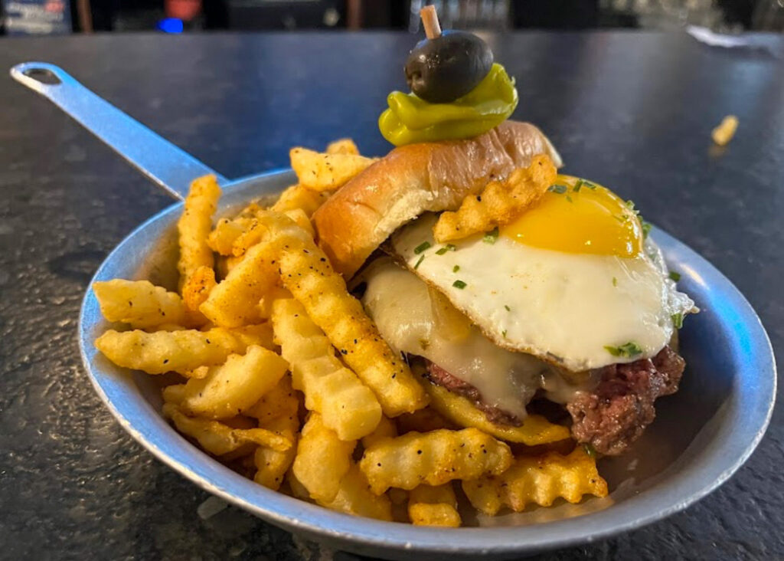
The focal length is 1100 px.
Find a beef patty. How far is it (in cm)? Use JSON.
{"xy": [599, 405], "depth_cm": 36.9}
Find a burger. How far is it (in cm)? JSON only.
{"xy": [514, 287], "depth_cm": 36.8}
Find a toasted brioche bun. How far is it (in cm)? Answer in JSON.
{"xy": [419, 187], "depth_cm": 39.3}
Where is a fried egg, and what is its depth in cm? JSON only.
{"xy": [558, 279], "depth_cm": 36.7}
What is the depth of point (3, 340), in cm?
45.6
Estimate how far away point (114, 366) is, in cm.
36.2
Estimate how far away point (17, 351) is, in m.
0.449
